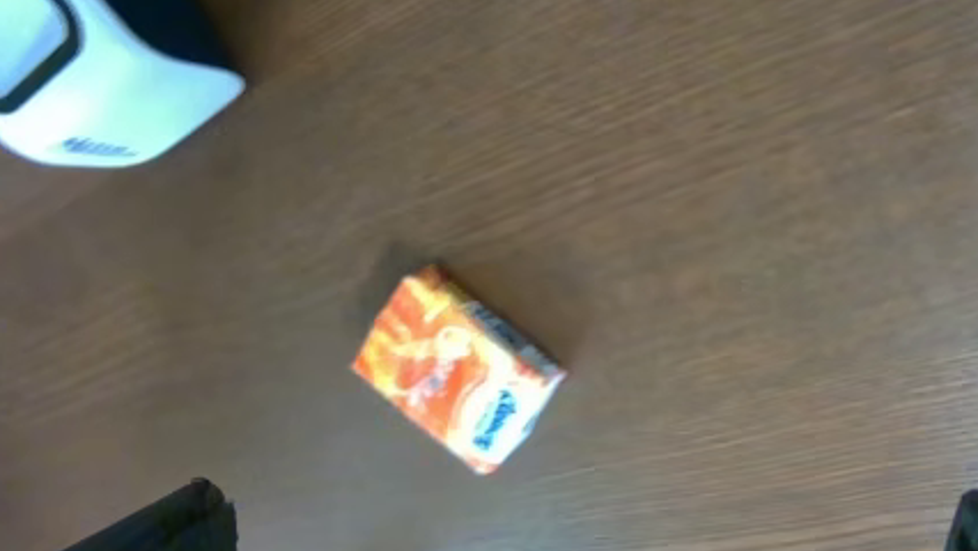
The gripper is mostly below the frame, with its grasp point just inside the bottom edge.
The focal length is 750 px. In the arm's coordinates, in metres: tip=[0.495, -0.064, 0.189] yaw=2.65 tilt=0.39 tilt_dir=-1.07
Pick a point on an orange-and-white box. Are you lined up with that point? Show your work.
Orange-and-white box: pixel (448, 361)
Going straight down, the gripper lands at: (762, 241)
Error right in the image ≈ -0.118 m
Error up in the image ≈ -0.053 m
Image right, in the arm's axes = (cos(yaw), sin(yaw)) = (cos(2.65), sin(2.65)) = (-0.882, 0.472)
Image up, in the arm's axes = (-sin(yaw), cos(yaw)) = (-0.472, -0.882)
Move = error right × image right + error up × image up = -0.118 × (-0.882, 0.472) + (-0.053) × (-0.472, -0.882) = (0.129, -0.009) m
New position = tip + move = (0.495, -0.064) + (0.129, -0.009) = (0.624, -0.073) m
Distance to move = √(0.129² + (-0.009)²) = 0.129 m
Lined up (within 0.02 m)? 0.129 ≥ 0.02, so no
